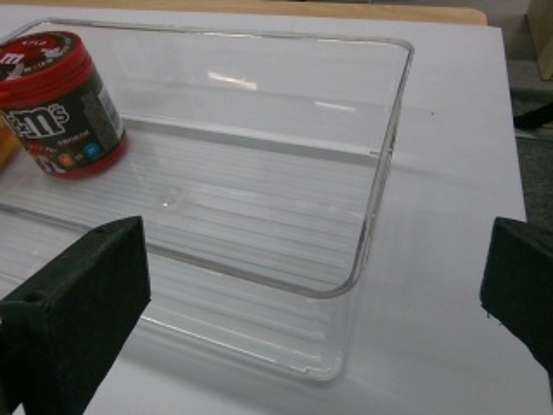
Input: Where along the depth axis is the can @ 49,104, counting from the camera?
Output: 21.6 centimetres
Input: The can @ 49,104 — how wide is it in reality?
Output: 6.0 centimetres
Input: how far is the can @ 49,104 from the tray @ 382,156 in real life
Output: 20.5 centimetres
